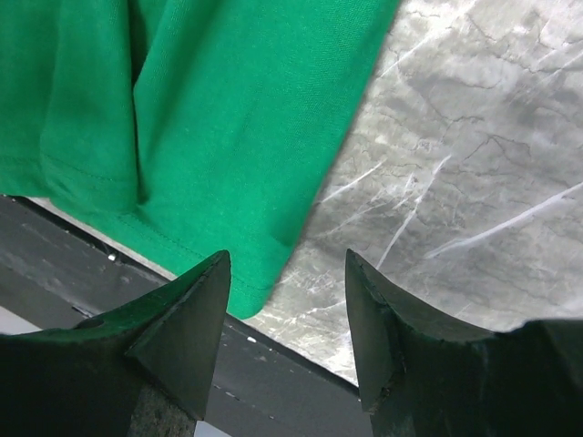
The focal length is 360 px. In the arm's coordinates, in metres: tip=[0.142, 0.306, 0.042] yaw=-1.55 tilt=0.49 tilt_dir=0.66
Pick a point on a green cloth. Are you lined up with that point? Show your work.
Green cloth: at (183, 125)
Going straight down, the gripper lands at: (307, 226)
Gap right in the picture ≈ -0.058 m
Gap up in the picture ≈ 0.047 m
Picture right, in the arm's axes = (cos(yaw), sin(yaw)) = (cos(-1.55), sin(-1.55)) = (0.021, -1.000)
Picture up, in the arm's axes = (-sin(yaw), cos(yaw)) = (1.000, 0.021)
Move = gap right × picture right + gap up × picture up = -0.058 × (0.021, -1.000) + 0.047 × (1.000, 0.021) = (0.046, 0.059) m
Goal = tip + move = (0.142, 0.306) + (0.046, 0.059) = (0.188, 0.365) m
Length of the move = √(0.046² + 0.059²) = 0.075 m
Lined up (within 0.02 m)? 0.075 ≥ 0.02, so no
